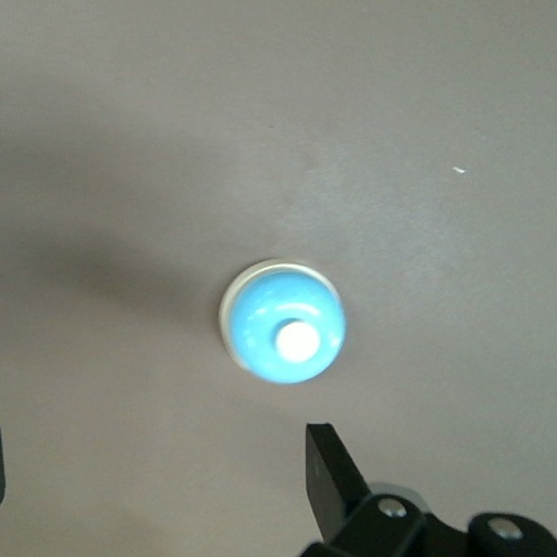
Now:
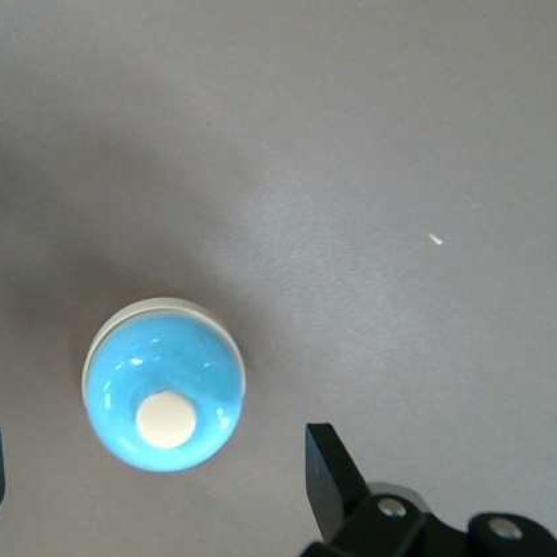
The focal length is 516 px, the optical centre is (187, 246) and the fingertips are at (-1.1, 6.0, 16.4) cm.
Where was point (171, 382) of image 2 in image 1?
[293, 317]
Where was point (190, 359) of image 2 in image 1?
[302, 298]
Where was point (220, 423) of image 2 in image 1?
[333, 339]
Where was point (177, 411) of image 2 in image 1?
[305, 335]
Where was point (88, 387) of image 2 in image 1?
[232, 335]
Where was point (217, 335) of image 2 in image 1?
[313, 278]
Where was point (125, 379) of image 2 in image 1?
[261, 323]
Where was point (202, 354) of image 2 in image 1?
[309, 292]
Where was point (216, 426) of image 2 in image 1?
[330, 341]
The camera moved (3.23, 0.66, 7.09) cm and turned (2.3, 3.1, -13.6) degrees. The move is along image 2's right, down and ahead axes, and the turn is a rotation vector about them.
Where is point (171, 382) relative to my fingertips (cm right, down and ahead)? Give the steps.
Match in image 1: (293, 317)
Lens distortion: small
Without the rotation = (293, 317) rotated by (-2.3, -3.1, 13.6) degrees = (243, 357)
Parallax in x = 243 - 171 = 72 px
Pixels from centre = 243 - 187 = 56 px
Depth = (focal length · move right - pixels from centre · move ahead) / parallax = (516 · 3.23 - 56 · 7.09) / 72 = (1666.68 - 397.04) / 72 = 1269.64 / 72 = 17.6 cm
Right of the camera = (x - centre x) · depth / focal length = (171 - 187) · 17.6 / 516 = -0.5 cm
Down from the camera = (y - centre y) · depth / focal length = (382 - 246) · 17.6 / 516 = 4.6 cm
From the fingertips = (right, down, depth) - fingertips = (-0.5, 4.6, 17.6) - (-1.1, 6.0, 16.4) = (0.6, -1.4, 1.2) cm
Between the fingers? maybe
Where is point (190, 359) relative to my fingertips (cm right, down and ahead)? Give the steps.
Match in image 1: (302, 298)
Lens distortion: small
Without the rotation = (302, 298) rotated by (-2.3, -3.1, 13.6) degrees = (256, 340)
Parallax in x = 256 - 190 = 66 px
Pixels from centre = 256 - 187 = 69 px
Depth = (focal length · move right - pixels from centre · move ahead) / parallax = (516 · 3.23 - 69 · 7.09) / 66 = (1666.68 - 489.21) / 66 = 1177.47 / 66 = 17.8 cm
Right of the camera = (x - centre x) · depth / focal length = (190 - 187) · 17.8 / 516 = 0.1 cm
Down from the camera = (y - centre y) · depth / focal length = (359 - 246) · 17.8 / 516 = 3.9 cm
From the fingertips = (right, down, depth) - fingertips = (0.1, 3.9, 17.8) - (-1.1, 6.0, 16.4) = (1.2, -2.1, 1.4) cm
Between the fingers? no
